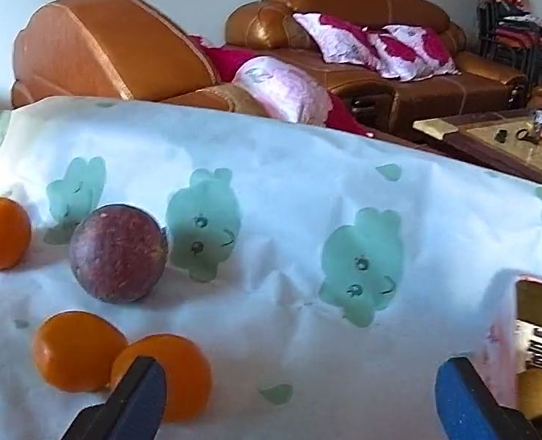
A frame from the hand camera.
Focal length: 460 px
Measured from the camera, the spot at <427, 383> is 19.3cm away.
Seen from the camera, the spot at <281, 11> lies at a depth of 232.8cm.
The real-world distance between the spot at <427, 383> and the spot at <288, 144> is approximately 15.1cm.
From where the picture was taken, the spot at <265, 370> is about 19.4cm away.
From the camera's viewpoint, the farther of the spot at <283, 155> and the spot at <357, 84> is the spot at <357, 84>.
